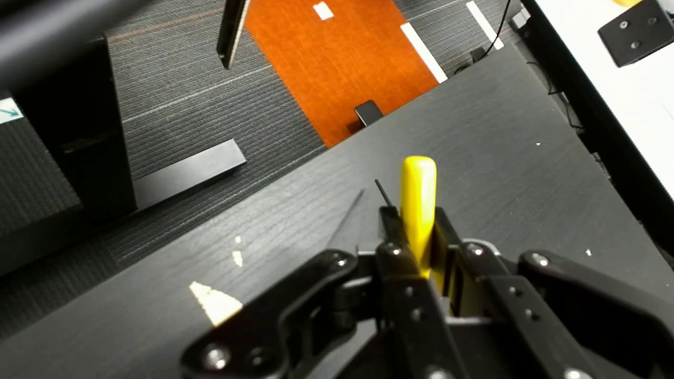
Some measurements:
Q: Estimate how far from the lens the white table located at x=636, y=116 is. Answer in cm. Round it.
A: 66 cm
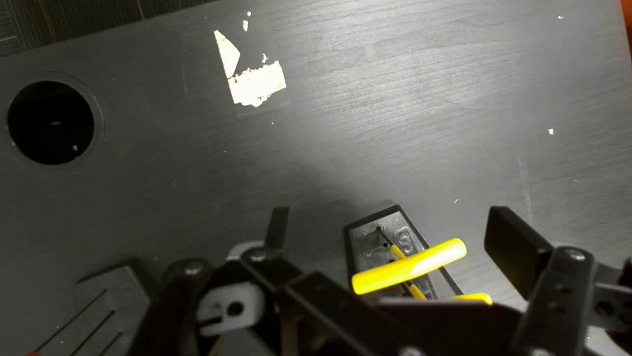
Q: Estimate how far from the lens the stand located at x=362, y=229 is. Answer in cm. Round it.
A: 34 cm
